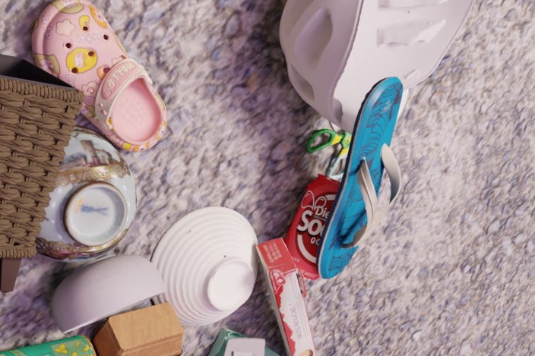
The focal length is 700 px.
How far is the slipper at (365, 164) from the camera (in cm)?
90.7
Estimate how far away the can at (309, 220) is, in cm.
100.6
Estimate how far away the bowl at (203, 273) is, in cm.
94.2
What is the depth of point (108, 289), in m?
0.796
